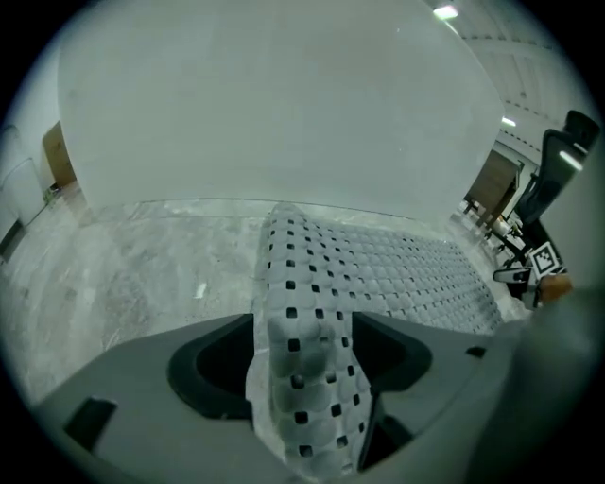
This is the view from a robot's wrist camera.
Give me the depth of the spot at pixel x=342, y=112. Measure in mm. Format: JSON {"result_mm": 250}
